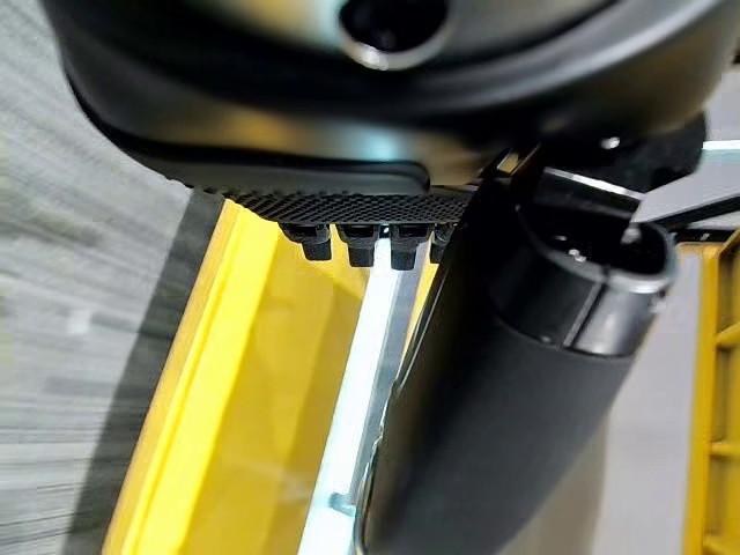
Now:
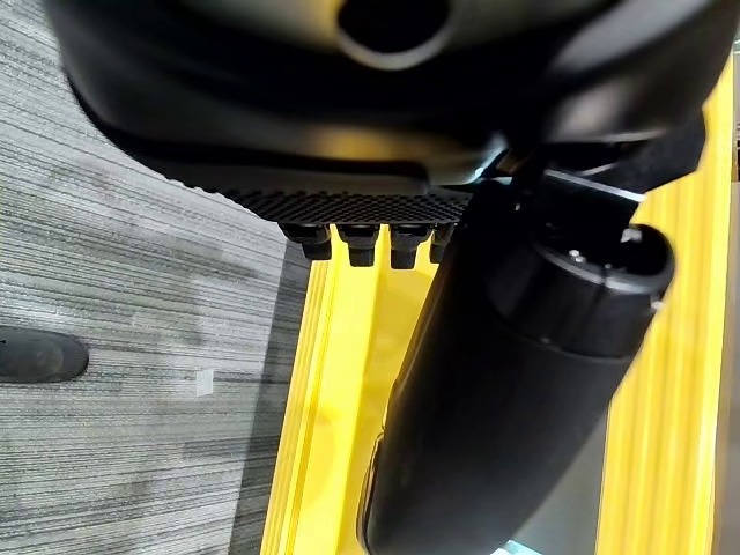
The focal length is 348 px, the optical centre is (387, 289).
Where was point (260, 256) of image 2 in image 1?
[156, 214]
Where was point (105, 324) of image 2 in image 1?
out of view
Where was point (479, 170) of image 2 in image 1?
on the gripper
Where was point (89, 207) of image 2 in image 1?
out of view
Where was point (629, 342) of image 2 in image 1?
on the gripper
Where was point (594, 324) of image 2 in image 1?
on the gripper
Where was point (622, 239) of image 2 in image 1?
on the gripper
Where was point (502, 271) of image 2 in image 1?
on the gripper
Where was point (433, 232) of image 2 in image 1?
on the gripper
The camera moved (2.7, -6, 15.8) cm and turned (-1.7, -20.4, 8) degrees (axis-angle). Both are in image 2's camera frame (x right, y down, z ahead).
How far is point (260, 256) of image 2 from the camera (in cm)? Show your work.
Match in image 1: (156, 214)
Lens distortion: small
Without the rotation = (156, 214) rotated by (1.7, 20.4, -8) degrees = (297, 235)
Disparity in x = 297 − 260 = 37 px
Pixels from centre = 297 − 387 = -90 px
Depth = (focal length × move right − pixels from centre × move ahead) / disparity = (348 × 2.7 − (-90) × 15.8) / 37 = (939.6 − (-1422)) / 37 = 2361.6 / 37 = 63.8 cm
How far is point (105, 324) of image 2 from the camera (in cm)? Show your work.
Match in image 1: out of view, so can't triangulate
Depth ≈ 48.6 cm
